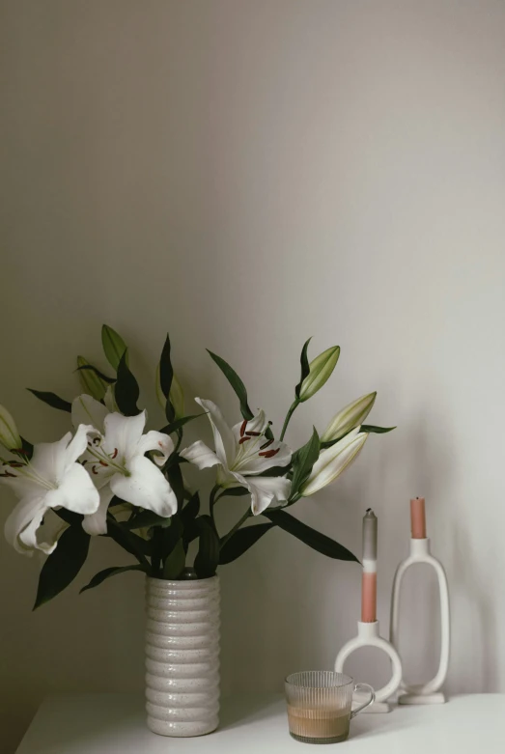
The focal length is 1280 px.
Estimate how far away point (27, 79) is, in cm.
182.9
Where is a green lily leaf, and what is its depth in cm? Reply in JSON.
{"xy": [310, 536], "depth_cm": 170.4}
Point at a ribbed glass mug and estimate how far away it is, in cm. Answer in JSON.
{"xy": [322, 705], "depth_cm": 161.2}
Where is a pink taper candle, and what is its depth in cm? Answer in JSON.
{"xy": [369, 569], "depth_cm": 174.2}
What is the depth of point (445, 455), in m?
1.861
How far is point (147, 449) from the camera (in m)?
1.566
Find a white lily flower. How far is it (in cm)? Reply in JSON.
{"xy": [125, 462], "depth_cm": 158.7}
